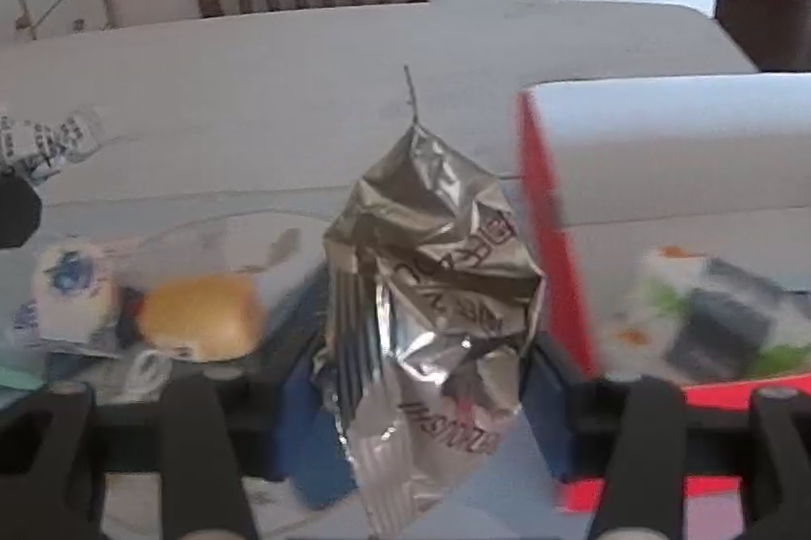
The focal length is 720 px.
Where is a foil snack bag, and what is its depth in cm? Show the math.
Location: (434, 276)
Edge pixels: (327, 328), (533, 335)
Size in pixels = sqrt((533 - 327)^2 + (335 - 328)^2) = 206 px
Real size: about 3.7 cm
Depth = focal length * real size / size in pixels = 720 * 3.7 / 206 = 12.9 cm
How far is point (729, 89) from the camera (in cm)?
40.5
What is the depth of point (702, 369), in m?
0.318
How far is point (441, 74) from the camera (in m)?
0.629
